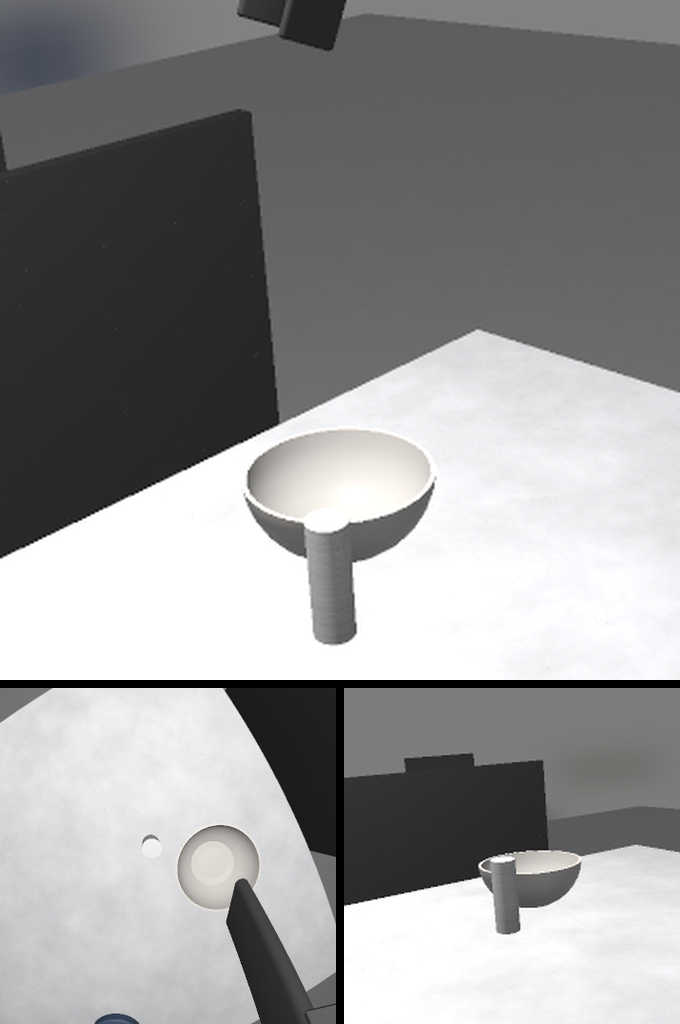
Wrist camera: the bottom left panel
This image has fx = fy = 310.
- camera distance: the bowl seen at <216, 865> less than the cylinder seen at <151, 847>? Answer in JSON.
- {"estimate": false}
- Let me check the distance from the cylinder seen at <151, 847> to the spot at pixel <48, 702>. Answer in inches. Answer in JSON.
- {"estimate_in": 10.9}
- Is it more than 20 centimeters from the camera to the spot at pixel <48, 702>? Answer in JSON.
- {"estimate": true}
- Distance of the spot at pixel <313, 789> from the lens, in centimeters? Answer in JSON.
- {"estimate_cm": 89.3}
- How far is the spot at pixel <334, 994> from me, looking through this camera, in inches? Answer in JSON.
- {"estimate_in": 50.6}
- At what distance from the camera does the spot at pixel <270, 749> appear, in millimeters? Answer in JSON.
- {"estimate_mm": 1014}
